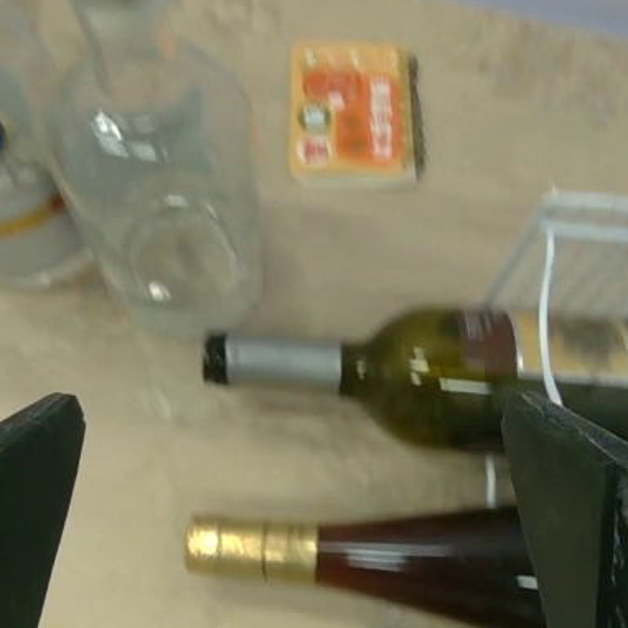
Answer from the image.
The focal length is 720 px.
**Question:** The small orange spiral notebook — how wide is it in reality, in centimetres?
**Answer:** The width across the small orange spiral notebook works out to 8.4 cm.

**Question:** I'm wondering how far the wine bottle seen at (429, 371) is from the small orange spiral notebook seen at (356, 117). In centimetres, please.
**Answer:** The real-world distance between the small orange spiral notebook seen at (356, 117) and the wine bottle seen at (429, 371) is approximately 20.8 cm.

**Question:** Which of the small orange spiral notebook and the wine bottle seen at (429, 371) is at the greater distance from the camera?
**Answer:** As for the small orange spiral notebook and the wine bottle seen at (429, 371), the farther away is the small orange spiral notebook.

